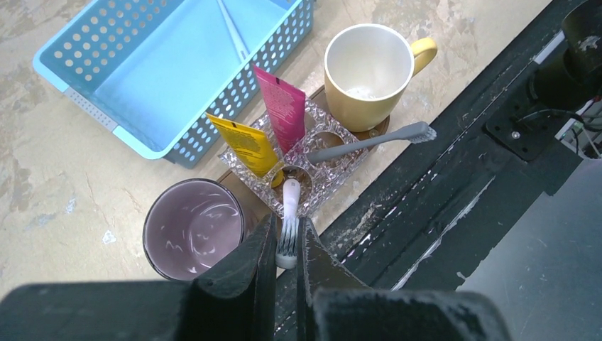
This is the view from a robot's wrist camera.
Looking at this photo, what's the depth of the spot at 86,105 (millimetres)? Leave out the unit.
329

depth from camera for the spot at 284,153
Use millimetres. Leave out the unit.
312

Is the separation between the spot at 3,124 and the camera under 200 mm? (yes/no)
No.

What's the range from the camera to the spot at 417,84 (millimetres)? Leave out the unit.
412

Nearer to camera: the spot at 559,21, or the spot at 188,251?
spot at 188,251

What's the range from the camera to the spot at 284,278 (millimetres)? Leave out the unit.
92

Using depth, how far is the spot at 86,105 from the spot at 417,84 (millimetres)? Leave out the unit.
400

